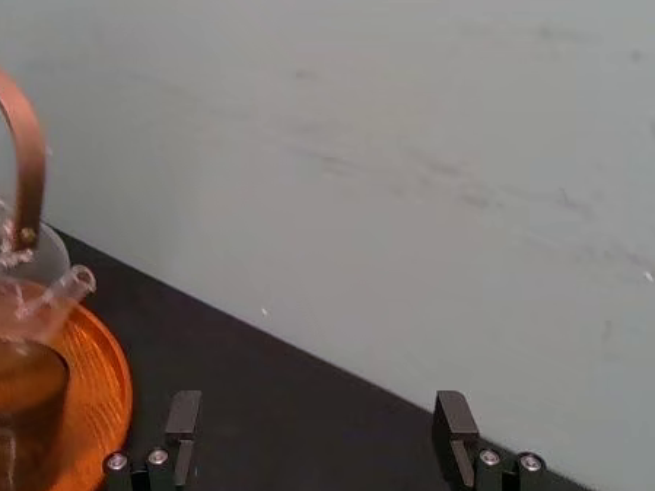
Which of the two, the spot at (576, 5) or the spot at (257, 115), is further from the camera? The spot at (257, 115).
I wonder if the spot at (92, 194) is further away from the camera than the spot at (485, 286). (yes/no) Yes.
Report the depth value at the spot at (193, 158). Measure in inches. 20.7 in.
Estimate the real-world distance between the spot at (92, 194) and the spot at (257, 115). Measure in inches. 8.6 in.
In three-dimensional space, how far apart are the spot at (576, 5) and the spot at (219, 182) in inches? 12.3 in.
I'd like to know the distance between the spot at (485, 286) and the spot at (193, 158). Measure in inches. 11.1 in.
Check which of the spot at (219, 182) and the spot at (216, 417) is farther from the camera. The spot at (219, 182).
